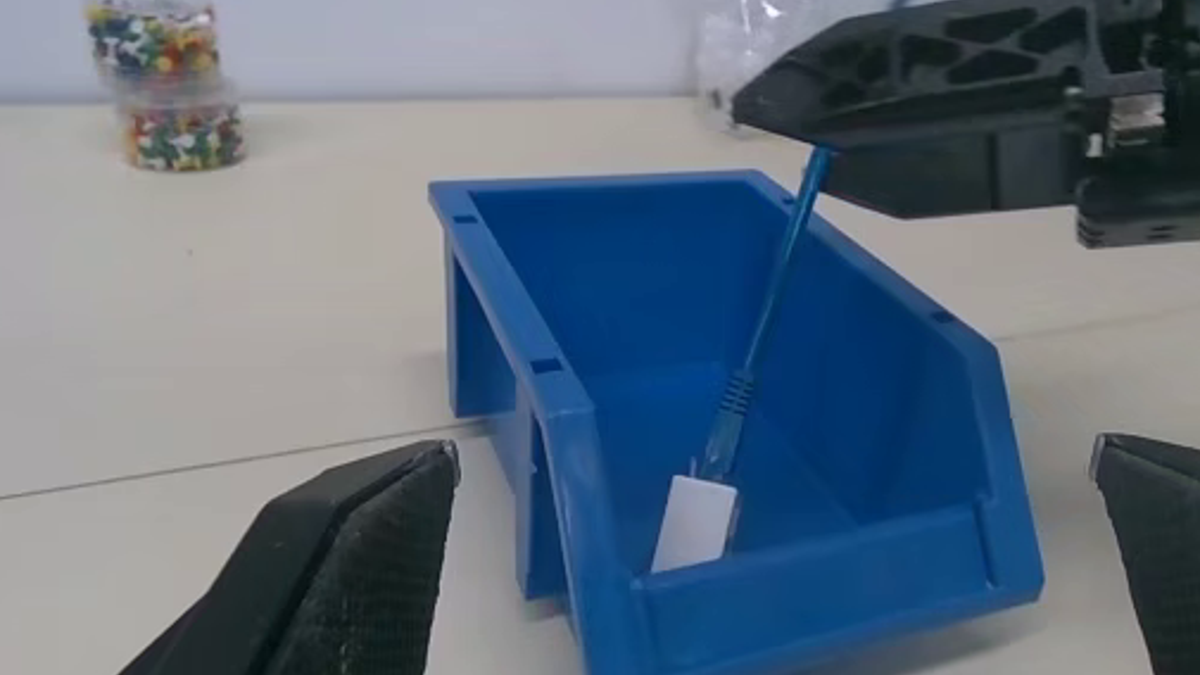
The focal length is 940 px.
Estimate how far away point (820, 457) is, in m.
0.31
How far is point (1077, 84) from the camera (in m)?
0.18
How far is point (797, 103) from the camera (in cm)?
19.6
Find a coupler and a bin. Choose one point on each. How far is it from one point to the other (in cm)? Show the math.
Coupler: pixel (699, 519), depth ~ 26.6 cm
Bin: pixel (897, 369), depth ~ 27.0 cm
Difference in the image plane ~ 7.1 cm
Depth difference = 27.0 - 26.6 = 0.4 cm
Distance = sqrt(difference in the image plane**2 + depth difference**2) = sqrt(7.1**2 + 0.4**2) = 7.1 cm
